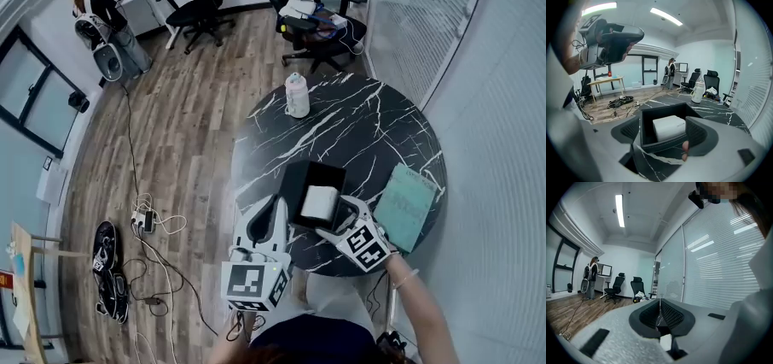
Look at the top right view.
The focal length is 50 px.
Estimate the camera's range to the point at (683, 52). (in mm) 2564 millimetres
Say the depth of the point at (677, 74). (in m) 3.244 metres
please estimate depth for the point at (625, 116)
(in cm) 100.8 centimetres
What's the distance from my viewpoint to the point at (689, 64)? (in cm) 245.6 centimetres
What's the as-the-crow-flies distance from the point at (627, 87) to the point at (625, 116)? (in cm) 203.9 centimetres
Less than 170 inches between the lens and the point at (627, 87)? yep
